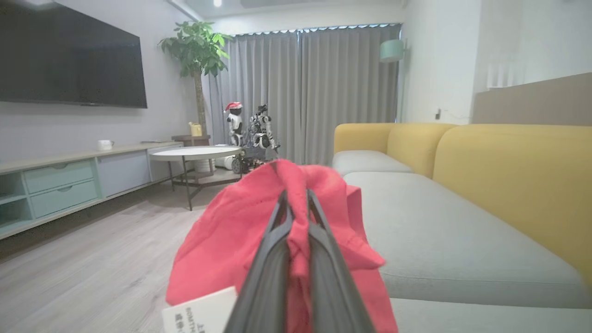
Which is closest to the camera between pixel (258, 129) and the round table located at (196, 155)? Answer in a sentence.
I'd say the round table located at (196, 155).
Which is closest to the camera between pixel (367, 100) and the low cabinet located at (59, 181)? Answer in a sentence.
I'd say the low cabinet located at (59, 181).
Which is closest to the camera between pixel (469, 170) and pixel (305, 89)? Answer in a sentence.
I'd say pixel (469, 170).
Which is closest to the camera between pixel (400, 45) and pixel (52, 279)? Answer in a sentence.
I'd say pixel (52, 279).
